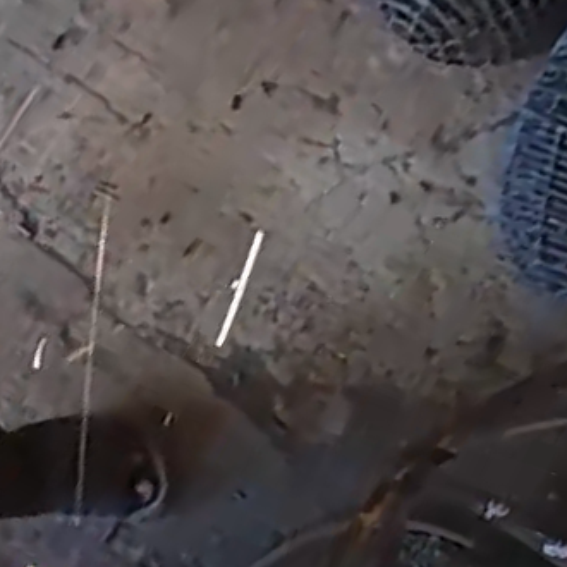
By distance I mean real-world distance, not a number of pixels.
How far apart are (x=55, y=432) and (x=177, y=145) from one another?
35.8cm

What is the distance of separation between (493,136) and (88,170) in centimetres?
46.8

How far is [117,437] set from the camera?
1.153 meters

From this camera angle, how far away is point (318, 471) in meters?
1.144

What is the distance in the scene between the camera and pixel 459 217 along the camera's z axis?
1.224 metres

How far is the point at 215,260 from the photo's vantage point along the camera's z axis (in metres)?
1.238

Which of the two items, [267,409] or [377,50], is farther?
[377,50]

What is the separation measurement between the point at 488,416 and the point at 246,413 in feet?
0.867

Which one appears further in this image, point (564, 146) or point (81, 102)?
point (81, 102)

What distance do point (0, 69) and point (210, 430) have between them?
1.664 ft

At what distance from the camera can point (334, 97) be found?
49.81 inches

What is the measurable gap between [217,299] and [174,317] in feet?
0.180

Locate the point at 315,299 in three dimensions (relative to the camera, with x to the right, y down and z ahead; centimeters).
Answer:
(3.6, 1.9, 121.1)

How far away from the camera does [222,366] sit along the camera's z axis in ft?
3.828

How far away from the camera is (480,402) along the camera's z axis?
3.793 feet

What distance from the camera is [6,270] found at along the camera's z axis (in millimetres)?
1201

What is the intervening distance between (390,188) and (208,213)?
21.4cm

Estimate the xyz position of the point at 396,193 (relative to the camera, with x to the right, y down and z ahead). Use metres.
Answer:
(0.131, -0.104, 1.235)

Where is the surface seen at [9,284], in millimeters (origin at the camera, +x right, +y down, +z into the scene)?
(-309, 1, 1209)

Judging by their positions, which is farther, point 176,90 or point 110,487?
point 176,90

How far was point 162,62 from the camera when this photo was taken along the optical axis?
1.272m
